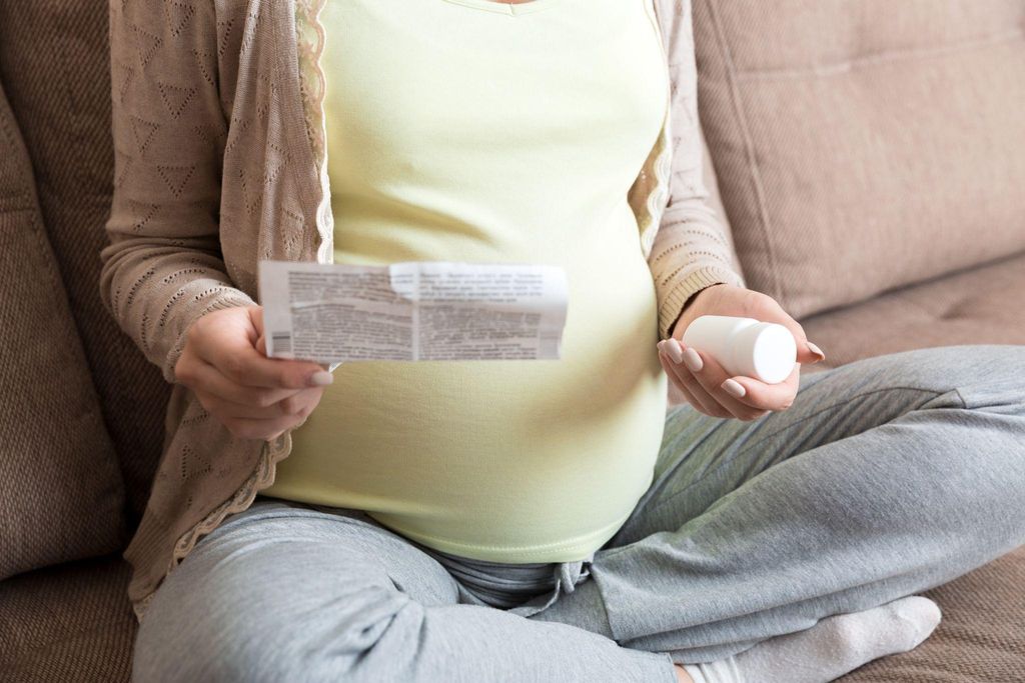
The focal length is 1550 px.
Operator: How wide do my fingers need to spread to hold the white pill bottle at (745, 345)?
Robot: 3.8 cm.
Operator: I'm curious how wide the bottle cap at (770, 351) is.
Robot: 4.0 cm.
Operator: Looking at this photo, what's the depth of the white pill bottle at (745, 345)?
Robot: 99.5 cm.
